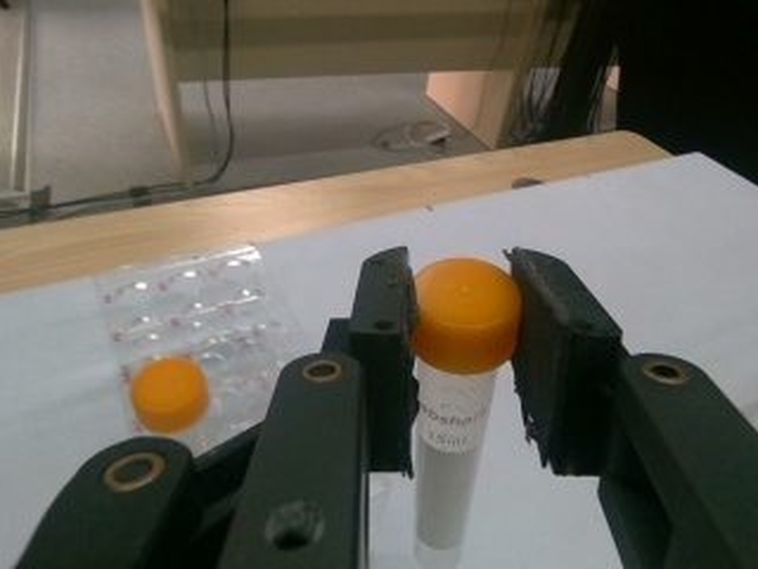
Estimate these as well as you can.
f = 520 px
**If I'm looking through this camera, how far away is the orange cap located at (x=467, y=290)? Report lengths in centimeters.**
Roughly 10 cm from the viewpoint.

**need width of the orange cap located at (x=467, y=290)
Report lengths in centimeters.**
It measures about 2 cm.

